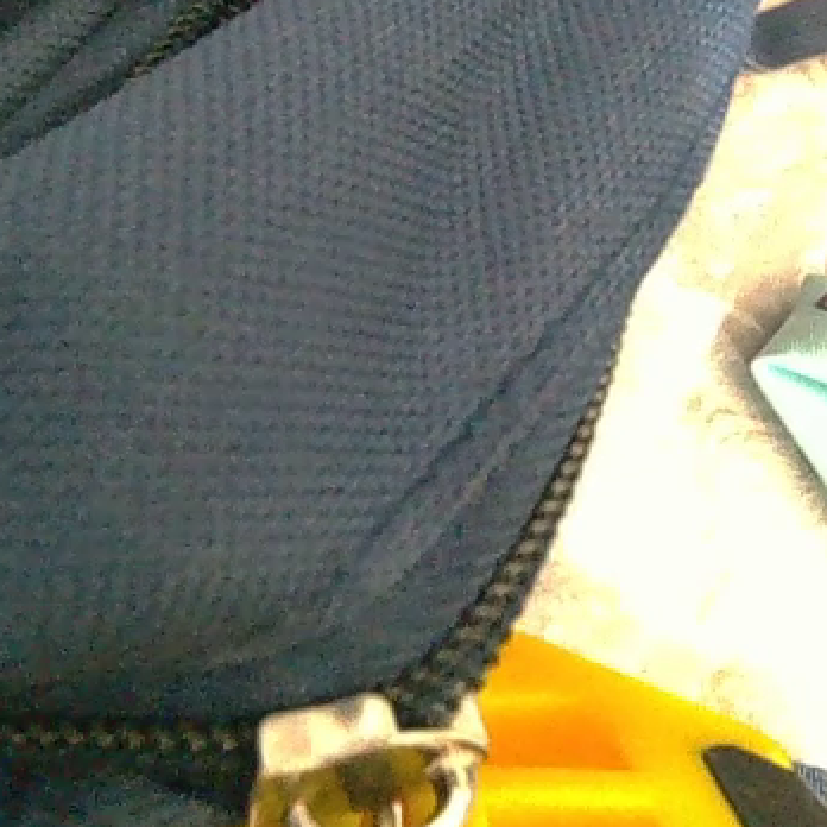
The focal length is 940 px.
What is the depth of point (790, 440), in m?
0.24
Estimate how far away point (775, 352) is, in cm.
23.2
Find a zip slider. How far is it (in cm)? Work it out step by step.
Pixel: (336, 759)
Opposite edges: (258, 779), (474, 785)
Apparent size = √((474 − 258)² + (785 − 779)²) = 216 px
True size ≈ 1.4 cm
Depth = focal length × true size / apparent size = 940 × 1.4 / 216 = 6.1 cm
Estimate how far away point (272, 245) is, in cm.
6.1
